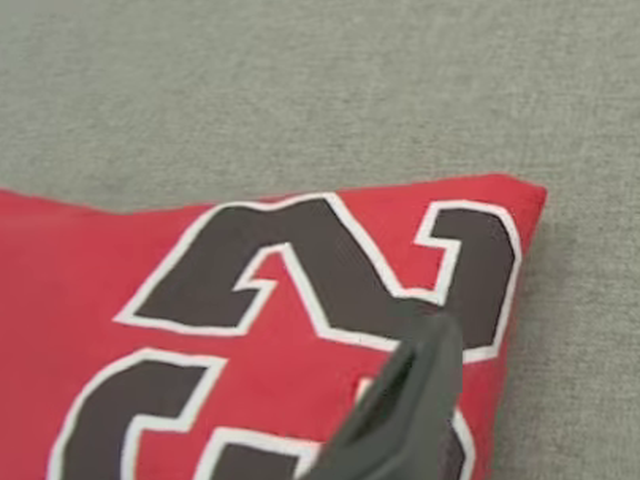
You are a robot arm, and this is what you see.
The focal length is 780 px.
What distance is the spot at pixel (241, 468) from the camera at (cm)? 14.9 cm.
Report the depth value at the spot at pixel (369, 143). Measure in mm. 246 mm.
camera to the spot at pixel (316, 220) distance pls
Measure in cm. 18.5 cm.
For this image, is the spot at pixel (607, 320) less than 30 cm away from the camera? Yes.
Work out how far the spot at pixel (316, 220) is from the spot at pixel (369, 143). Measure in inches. 2.7 in.
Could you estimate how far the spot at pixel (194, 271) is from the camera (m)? 0.187 m.
